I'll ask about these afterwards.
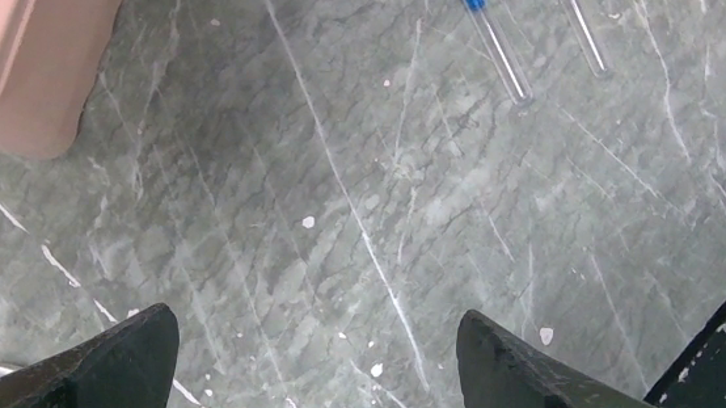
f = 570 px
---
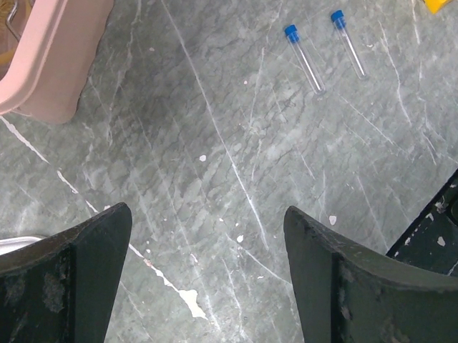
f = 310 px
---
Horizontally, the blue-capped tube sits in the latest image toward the right.
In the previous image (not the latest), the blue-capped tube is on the right.
